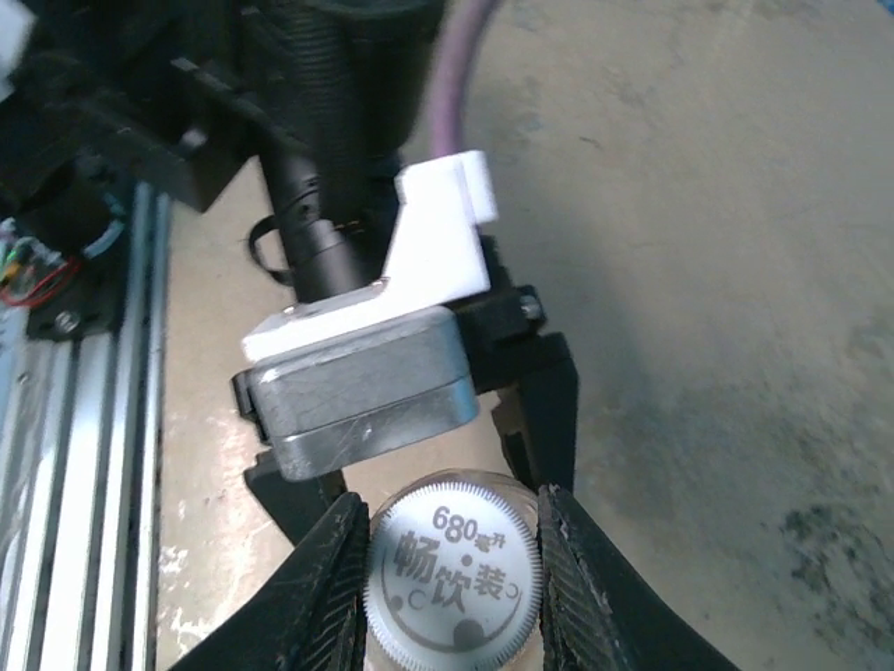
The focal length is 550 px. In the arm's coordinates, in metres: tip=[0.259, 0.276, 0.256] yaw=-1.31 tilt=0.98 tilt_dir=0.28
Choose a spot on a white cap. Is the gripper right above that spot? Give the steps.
White cap: pixel (451, 600)
Spot straight below the gripper: (455, 518)
Error right in the image ≈ 0.001 m
Error up in the image ≈ -0.014 m
Image right, in the arm's axes = (cos(yaw), sin(yaw)) = (cos(-1.31), sin(-1.31)) = (0.258, -0.966)
Image up, in the arm's axes = (-sin(yaw), cos(yaw)) = (0.966, 0.258)
Move = error right · image right + error up · image up = 0.001 · (0.258, -0.966) + (-0.014) · (0.966, 0.258) = (-0.013, -0.005) m
New position = tip + move = (0.259, 0.276) + (-0.013, -0.005) = (0.246, 0.271) m
Distance to move = √((-0.013)² + (-0.005)²) = 0.014 m
Lined up (within 0.02 m)? 0.014 < 0.02, so yes
